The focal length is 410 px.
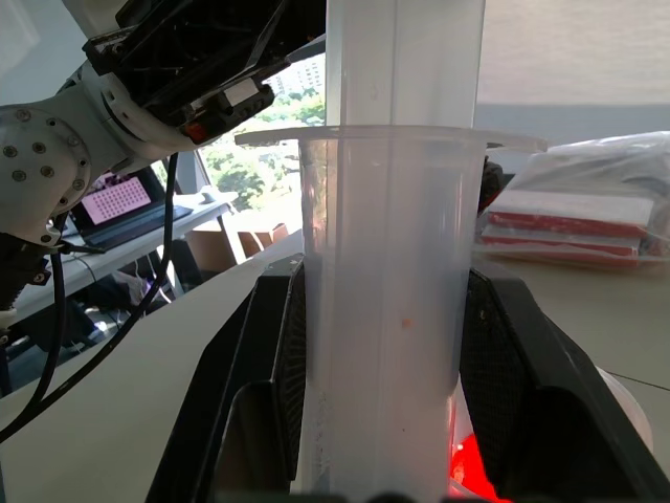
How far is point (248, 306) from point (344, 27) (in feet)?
0.177

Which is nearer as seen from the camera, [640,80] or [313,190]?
[313,190]

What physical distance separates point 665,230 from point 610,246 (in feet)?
0.169

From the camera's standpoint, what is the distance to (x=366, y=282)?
79mm

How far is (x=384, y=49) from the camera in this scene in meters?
0.075

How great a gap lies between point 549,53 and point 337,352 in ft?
2.711

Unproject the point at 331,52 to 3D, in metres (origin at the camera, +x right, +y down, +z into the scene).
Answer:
(0.000, -0.038, 0.079)

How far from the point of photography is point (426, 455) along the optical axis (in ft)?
0.292

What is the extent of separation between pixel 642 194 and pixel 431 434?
50.4 centimetres

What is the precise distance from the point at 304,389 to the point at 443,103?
0.062 m

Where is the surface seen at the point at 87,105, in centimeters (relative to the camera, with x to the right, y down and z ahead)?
(-12.2, -7.4, 20.7)

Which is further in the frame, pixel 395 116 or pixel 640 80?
pixel 640 80

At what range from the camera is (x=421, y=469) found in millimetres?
89

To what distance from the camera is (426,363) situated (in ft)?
0.269

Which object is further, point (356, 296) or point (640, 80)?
point (640, 80)

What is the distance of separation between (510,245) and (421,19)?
1.441ft

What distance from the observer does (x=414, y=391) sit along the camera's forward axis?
8.4 cm

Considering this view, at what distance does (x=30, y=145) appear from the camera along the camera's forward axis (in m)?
0.197

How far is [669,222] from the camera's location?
15.98 inches

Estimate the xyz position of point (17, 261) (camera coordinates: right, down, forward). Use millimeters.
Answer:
(-160, 5, 210)

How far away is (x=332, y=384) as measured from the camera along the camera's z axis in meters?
0.087
